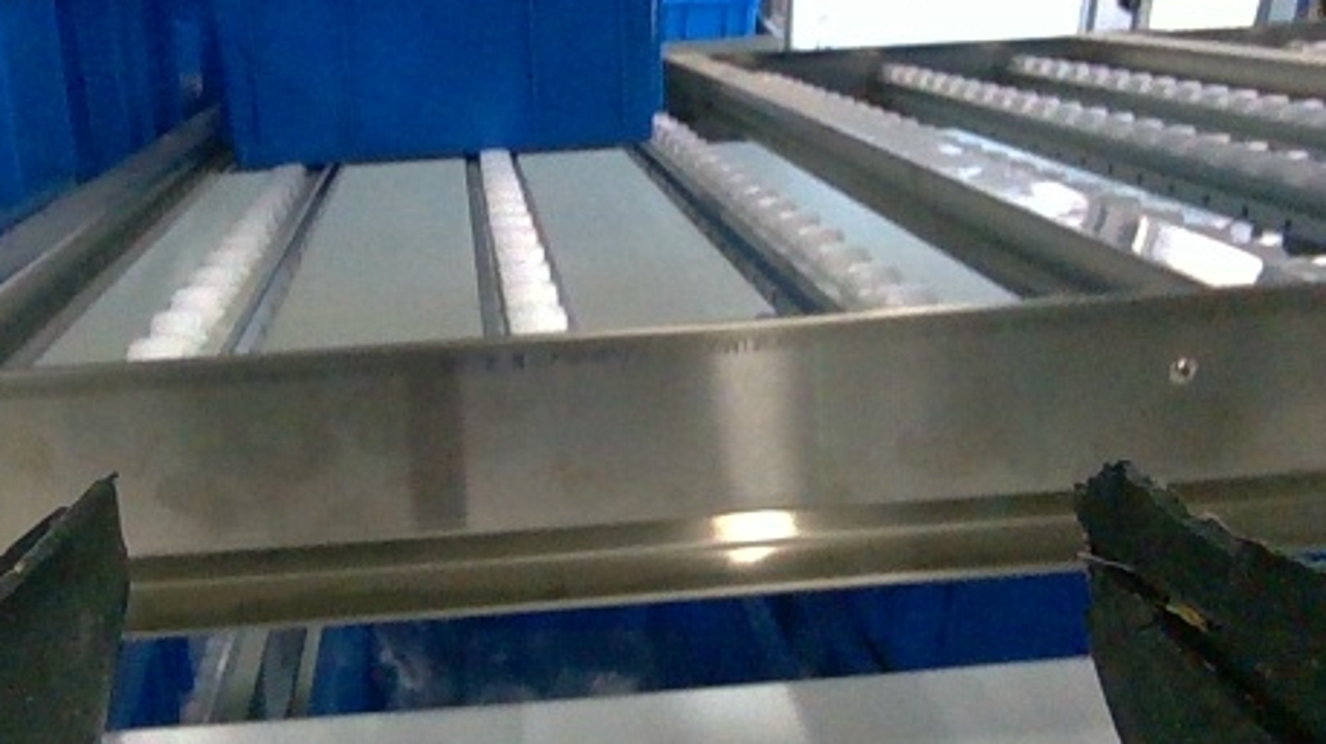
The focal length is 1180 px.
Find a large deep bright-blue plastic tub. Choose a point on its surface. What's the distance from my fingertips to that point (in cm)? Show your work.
Where the fingertips would meet: at (594, 551), depth ≈ 10.0 cm
Large deep bright-blue plastic tub: at (496, 30), depth ≈ 83.7 cm
Ahead = object depth - fingertip depth = 83.7 - 10.0 = 73.7 cm
Right of the fingertips ≈ -0.6 cm
Down from the fingertips ≈ -20.6 cm
Total distance = √(ahead² + right² + down²) = √(73.7² + (-0.6)² + (-20.6)²) = 76.5 cm
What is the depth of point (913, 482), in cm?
38.4
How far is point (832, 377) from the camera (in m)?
0.370
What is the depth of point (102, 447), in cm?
36.5
